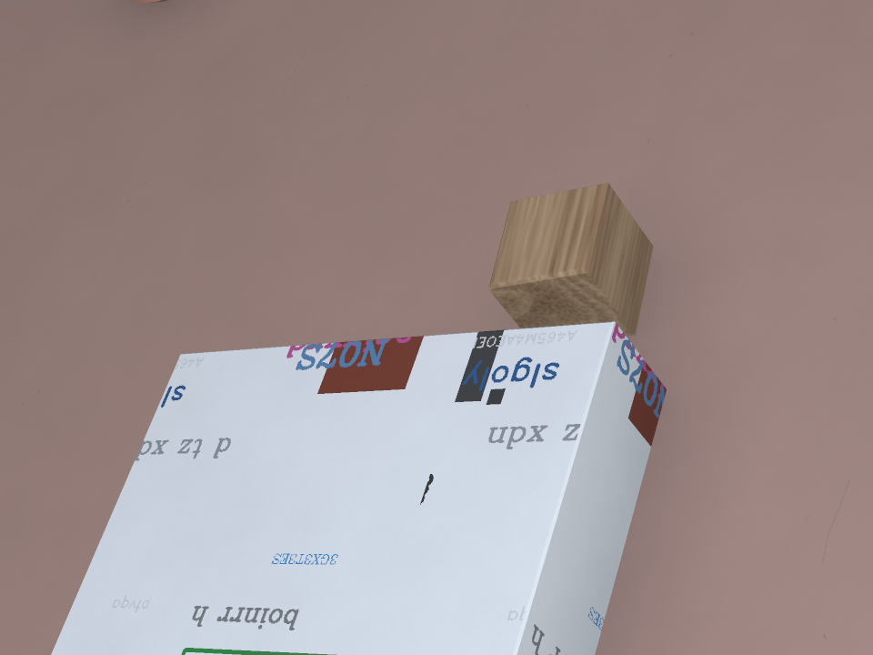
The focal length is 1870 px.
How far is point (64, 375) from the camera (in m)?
0.772
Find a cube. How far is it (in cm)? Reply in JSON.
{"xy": [572, 260], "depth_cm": 59.8}
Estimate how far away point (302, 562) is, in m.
0.578
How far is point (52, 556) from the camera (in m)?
0.706
